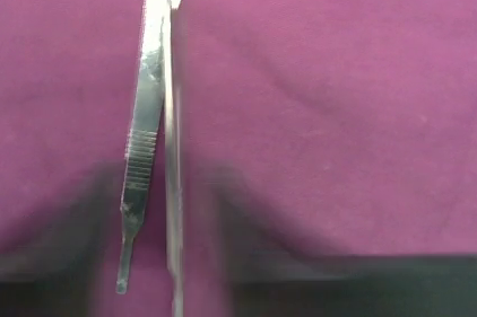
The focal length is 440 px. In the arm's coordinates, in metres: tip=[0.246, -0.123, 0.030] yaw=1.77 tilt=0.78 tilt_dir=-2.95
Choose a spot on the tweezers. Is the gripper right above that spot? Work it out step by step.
Tweezers: at (159, 82)
Going straight down, the gripper lands at: (163, 157)
Error right in the picture ≈ -0.002 m
Error up in the picture ≈ 0.028 m
Picture right, in the arm's axes = (cos(yaw), sin(yaw)) = (cos(1.77), sin(1.77)) = (-0.198, 0.980)
Picture up, in the arm's axes = (-sin(yaw), cos(yaw)) = (-0.980, -0.198)
Move = error right × picture right + error up × picture up = -0.002 × (-0.198, 0.980) + 0.028 × (-0.980, -0.198) = (-0.027, -0.008) m
Goal = tip + move = (0.246, -0.123) + (-0.027, -0.008) = (0.219, -0.131) m
Length of the move = √((-0.027)² + (-0.008)²) = 0.028 m
Lined up (within 0.02 m)? 0.028 ≥ 0.02, so no
